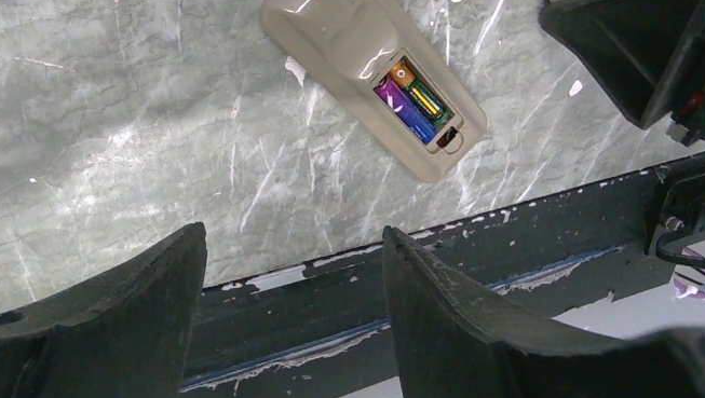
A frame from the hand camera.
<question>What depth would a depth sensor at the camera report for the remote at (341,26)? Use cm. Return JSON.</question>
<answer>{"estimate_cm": 19}</answer>
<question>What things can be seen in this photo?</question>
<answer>A beige remote-like device with batteries in it, a scuffed grey marbled surface with a worn black edge, dark gripper fingers, and a black object at the upper right.</answer>
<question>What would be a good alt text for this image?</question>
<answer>Wrist-camera view of dark gripper fingers near a beige handheld device lying on a worn grey marbled surface.</answer>
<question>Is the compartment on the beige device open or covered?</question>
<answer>It is open, with its inside exposed.</answer>
